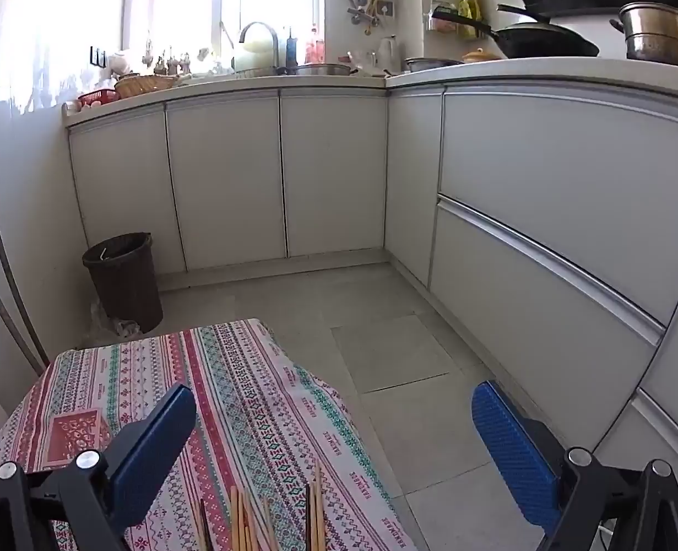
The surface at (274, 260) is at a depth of 1294mm.
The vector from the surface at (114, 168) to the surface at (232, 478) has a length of 1103mm.
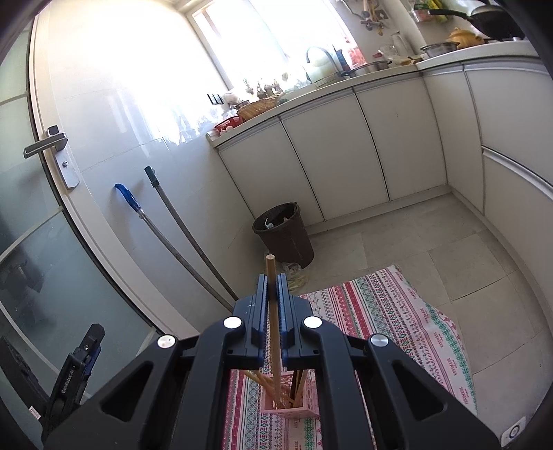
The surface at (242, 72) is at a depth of 1355mm.
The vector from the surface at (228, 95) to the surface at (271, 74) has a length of 366mm.
